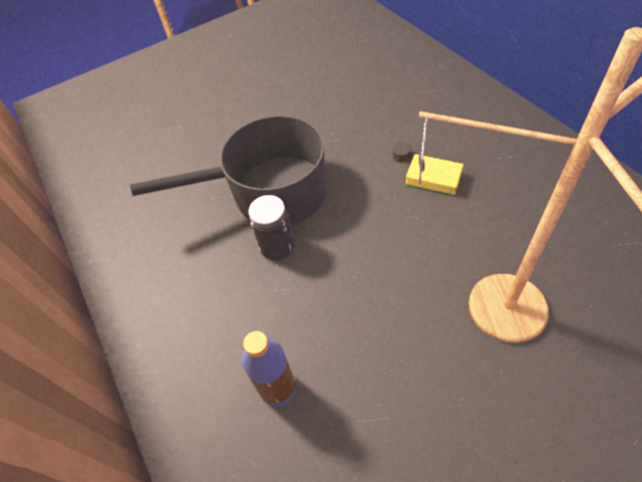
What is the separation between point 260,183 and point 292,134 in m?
0.123

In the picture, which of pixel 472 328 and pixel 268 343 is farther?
pixel 472 328

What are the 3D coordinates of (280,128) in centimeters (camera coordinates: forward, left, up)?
(99.3, 8.4, 23.4)

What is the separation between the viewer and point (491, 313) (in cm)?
78.8

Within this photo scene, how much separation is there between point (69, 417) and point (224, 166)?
1.613 ft

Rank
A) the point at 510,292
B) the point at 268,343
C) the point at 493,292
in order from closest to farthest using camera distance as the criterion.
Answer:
the point at 268,343
the point at 510,292
the point at 493,292

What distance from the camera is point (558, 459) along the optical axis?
0.669 m

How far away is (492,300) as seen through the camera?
0.801 m

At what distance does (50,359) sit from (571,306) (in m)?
0.794

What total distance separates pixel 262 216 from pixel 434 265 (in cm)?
32.1

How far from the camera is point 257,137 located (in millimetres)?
1000

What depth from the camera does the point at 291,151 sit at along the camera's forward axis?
1041 millimetres

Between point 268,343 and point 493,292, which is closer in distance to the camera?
point 268,343

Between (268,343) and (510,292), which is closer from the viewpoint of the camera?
(268,343)

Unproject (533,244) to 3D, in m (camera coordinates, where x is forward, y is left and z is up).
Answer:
(0.648, -0.285, -0.004)

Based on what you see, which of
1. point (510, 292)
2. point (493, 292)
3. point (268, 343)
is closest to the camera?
point (268, 343)

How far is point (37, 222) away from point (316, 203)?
1.844 ft

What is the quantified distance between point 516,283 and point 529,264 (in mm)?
58

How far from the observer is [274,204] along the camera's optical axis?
833 mm

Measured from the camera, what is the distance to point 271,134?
1.005 metres

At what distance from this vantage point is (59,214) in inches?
40.46

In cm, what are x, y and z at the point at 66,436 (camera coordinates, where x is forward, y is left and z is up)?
(56.5, 30.1, -23.1)

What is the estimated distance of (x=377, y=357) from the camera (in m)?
0.777
